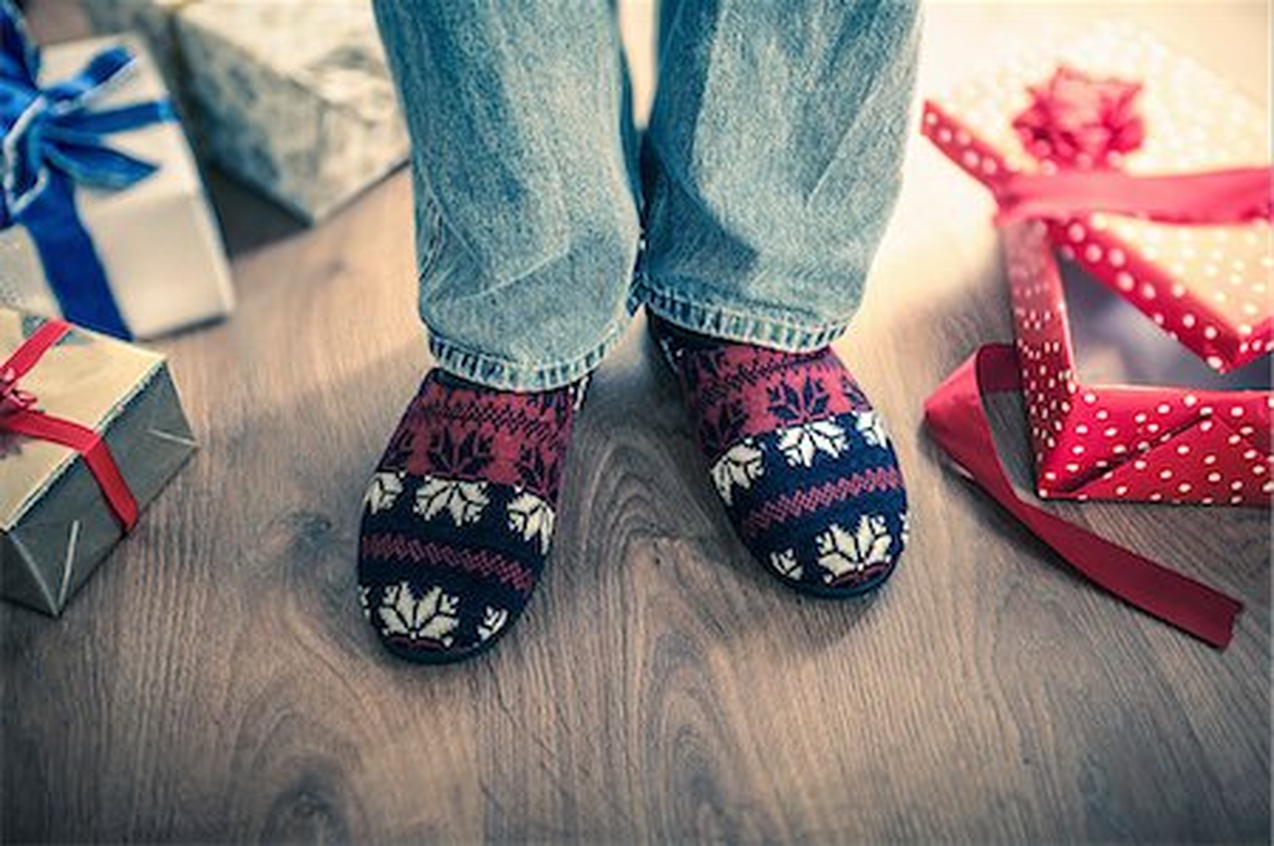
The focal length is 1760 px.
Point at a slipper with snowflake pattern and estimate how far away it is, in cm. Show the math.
Location: (462, 516)
Opposite edges: (409, 657), (508, 391)
Apparent span = sqrt((508 - 409)^2 + (657 - 391)^2) = 284 px
Actual span: about 13.8 cm
Depth = focal length * actual span / apparent span = 1760 * 13.8 / 284 = 85.5 cm
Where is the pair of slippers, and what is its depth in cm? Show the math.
Location: (513, 482)
Opposite edges: (360, 533), (893, 448)
Apparent span = sqrt((893 - 360)^2 + (533 - 448)^2) = 540 px
Actual span: about 26.5 cm
Depth = focal length * actual span / apparent span = 1760 * 26.5 / 540 = 86.4 cm
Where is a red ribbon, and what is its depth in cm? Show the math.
Location: (1057, 533)
Opposite edges: (938, 389), (1224, 646)
Apparent span = sqrt((1224 - 938)^2 + (646 - 389)^2) = 385 px
Actual span: about 19.3 cm
Depth = focal length * actual span / apparent span = 1760 * 19.3 / 385 = 88.2 cm
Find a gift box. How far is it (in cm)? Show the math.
Location: (1116, 414)
Opposite edges: (1003, 244), (1266, 505)
Apparent span = sqrt((1266 - 1003)^2 + (505 - 244)^2) = 371 px
Actual span: about 18.9 cm
Depth = focal length * actual span / apparent span = 1760 * 18.9 / 371 = 89.7 cm
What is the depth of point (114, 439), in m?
0.854
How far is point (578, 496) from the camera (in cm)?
91.7
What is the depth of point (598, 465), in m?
0.931
